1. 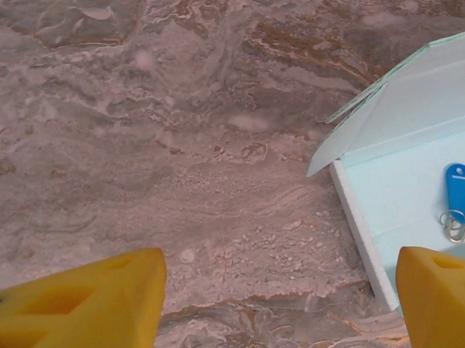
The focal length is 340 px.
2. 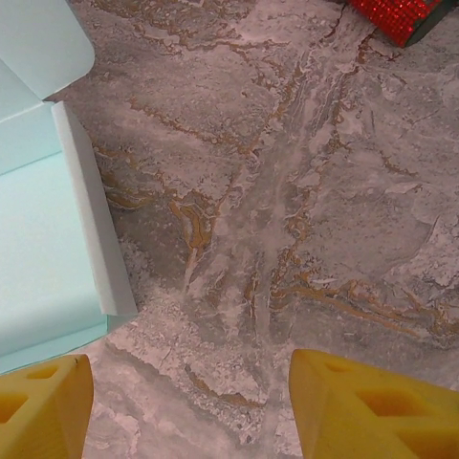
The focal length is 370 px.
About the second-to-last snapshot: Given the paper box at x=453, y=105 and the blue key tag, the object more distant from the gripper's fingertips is the blue key tag.
